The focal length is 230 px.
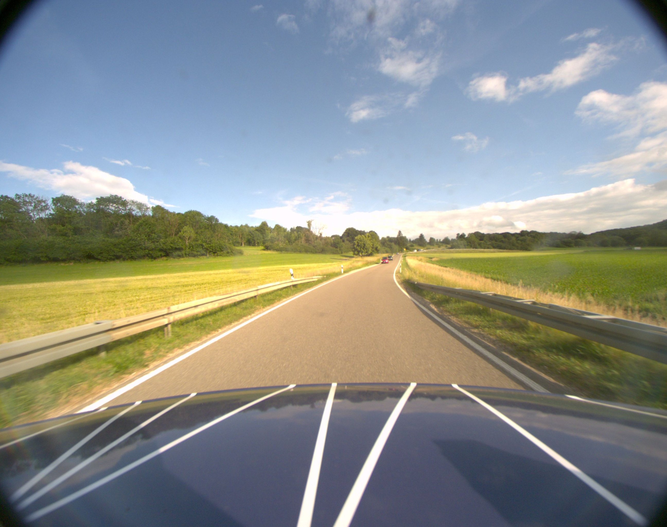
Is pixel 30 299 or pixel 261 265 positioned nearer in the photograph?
pixel 30 299

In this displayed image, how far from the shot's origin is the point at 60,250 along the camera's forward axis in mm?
75447

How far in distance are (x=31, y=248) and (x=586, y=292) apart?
12749cm

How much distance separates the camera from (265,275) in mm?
43542

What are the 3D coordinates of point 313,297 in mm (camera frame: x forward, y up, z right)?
(11205, -1495, -1007)

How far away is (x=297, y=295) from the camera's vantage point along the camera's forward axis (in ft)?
38.3

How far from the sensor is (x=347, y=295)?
1169cm

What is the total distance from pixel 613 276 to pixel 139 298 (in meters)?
58.8

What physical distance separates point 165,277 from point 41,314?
2536cm

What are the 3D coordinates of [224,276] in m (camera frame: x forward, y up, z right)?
(43.62, -1.86, -20.50)

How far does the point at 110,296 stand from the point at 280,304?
29.9 m

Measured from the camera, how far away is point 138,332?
3.93 meters

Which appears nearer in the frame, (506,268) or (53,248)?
(506,268)

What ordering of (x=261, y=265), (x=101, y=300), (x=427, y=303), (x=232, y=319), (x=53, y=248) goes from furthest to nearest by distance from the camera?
(x=53, y=248), (x=261, y=265), (x=101, y=300), (x=427, y=303), (x=232, y=319)

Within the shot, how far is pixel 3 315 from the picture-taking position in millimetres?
19772

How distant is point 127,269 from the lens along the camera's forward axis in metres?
66.0

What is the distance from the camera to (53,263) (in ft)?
248

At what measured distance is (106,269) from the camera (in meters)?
66.6

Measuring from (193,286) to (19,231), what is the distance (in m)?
92.0

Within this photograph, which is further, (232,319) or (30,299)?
(30,299)

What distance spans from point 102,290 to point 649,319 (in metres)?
53.0

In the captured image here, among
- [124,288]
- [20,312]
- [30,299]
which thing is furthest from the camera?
[124,288]

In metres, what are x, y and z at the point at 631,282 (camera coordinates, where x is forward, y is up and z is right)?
(27.93, -1.99, 35.35)
